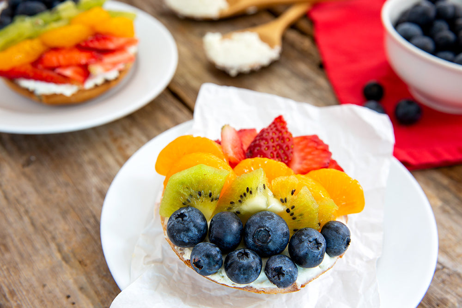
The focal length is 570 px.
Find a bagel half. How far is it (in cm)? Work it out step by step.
Pixel: (263, 277)
Opposite edges: (175, 253), (329, 268)
Apparent size = √((329 - 175)² + (268 - 253)²) = 155 px
Physical size ≈ 7.3 cm
Distance from the camera = focal length × physical size / apparent size = 570 × 7.3 / 155 = 26.8 cm
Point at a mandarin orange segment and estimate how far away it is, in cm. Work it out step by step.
Pixel: (185, 149)
Opposite edges: (155, 161), (216, 143)
Apparent size = √((216 - 155)² + (161 - 143)²) = 64 px
Physical size ≈ 3.3 cm
Distance from the camera = focal length × physical size / apparent size = 570 × 3.3 / 64 = 29.4 cm
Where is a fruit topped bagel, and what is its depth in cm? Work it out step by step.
Pixel: (257, 206)
Opposite edges: (163, 191), (346, 223)
Apparent size = √((346 - 163)² + (223 - 191)²) = 186 px
Physical size ≈ 8.8 cm
Distance from the camera = focal length × physical size / apparent size = 570 × 8.8 / 186 = 27.0 cm
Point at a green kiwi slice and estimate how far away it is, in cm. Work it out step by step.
Pixel: (248, 196)
Opposite edges: (216, 205), (270, 191)
Apparent size = √((270 - 216)² + (205 - 191)²) = 56 px
Physical size ≈ 2.6 cm
Distance from the camera = focal length × physical size / apparent size = 570 × 2.6 / 56 = 26.5 cm
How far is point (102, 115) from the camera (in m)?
0.374
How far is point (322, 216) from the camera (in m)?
0.272
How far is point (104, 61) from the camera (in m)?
0.395
